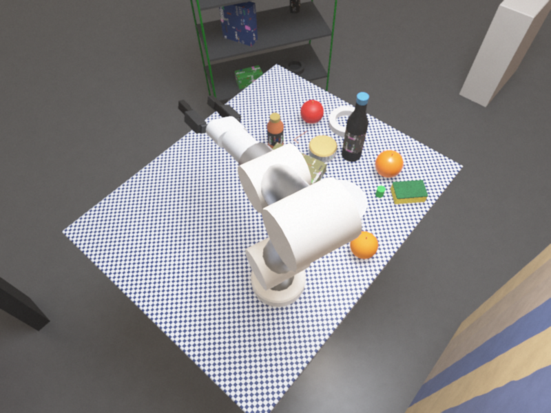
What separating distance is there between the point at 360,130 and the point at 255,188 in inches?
19.33

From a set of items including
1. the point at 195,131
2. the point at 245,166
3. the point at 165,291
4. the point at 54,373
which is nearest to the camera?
the point at 245,166

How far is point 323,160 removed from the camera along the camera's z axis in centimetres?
124.5

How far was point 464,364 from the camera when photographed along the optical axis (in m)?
1.226

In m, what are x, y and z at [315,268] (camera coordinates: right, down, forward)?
(0.103, 0.157, 1.074)

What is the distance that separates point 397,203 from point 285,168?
523 millimetres

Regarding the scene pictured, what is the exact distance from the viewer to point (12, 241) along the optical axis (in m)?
2.108

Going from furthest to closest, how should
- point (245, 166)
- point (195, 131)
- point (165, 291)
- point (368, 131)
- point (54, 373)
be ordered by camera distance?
point (54, 373)
point (368, 131)
point (165, 291)
point (195, 131)
point (245, 166)

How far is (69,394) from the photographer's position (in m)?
1.716

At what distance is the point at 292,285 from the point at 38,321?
1.369 m

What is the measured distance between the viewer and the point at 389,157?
1.172 meters

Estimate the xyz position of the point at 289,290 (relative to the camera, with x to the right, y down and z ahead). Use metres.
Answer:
(0.034, 0.202, 1.006)

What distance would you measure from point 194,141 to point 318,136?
0.386 metres

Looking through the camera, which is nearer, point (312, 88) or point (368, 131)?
point (368, 131)

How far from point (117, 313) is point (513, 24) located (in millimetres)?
2389

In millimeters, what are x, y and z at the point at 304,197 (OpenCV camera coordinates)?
(41, -13, 597)

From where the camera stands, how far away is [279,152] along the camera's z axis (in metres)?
0.809

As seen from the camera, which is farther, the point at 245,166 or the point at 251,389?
the point at 251,389

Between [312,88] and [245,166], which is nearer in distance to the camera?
[245,166]

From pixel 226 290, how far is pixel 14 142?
2.089 m

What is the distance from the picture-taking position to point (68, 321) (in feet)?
6.172

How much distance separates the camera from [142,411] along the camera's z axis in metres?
1.674

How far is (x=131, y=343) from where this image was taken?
182.1 cm
